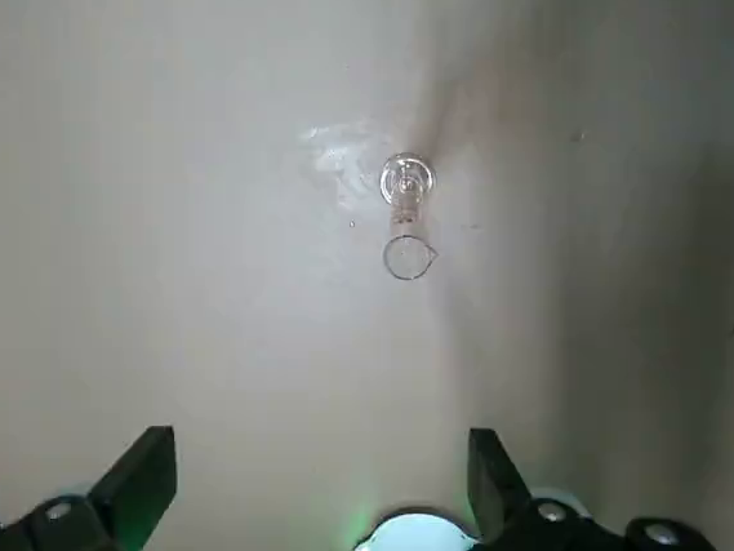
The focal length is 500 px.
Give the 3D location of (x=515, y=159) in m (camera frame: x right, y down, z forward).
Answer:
(0.152, -0.120, 0.518)

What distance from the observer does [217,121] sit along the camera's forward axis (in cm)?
52.2

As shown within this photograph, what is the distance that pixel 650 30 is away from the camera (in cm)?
46.7

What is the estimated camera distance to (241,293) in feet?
1.955

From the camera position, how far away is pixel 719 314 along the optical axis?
56.7 cm

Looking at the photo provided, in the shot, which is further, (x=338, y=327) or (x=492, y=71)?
(x=338, y=327)

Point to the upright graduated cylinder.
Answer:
[405,221]

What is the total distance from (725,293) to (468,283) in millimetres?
279

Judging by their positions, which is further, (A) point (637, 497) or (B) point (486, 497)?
(A) point (637, 497)

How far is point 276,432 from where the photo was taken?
26.45 inches

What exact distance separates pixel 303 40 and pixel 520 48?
0.210m

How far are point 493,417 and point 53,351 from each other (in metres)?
0.581

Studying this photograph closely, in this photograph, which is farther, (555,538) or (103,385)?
(103,385)

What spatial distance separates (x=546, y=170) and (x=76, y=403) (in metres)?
0.670

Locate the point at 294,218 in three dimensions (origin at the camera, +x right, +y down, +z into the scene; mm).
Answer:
(-81, -63, 557)

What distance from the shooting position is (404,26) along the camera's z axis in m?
0.478

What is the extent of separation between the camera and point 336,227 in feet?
1.830

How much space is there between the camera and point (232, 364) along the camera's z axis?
0.635 meters
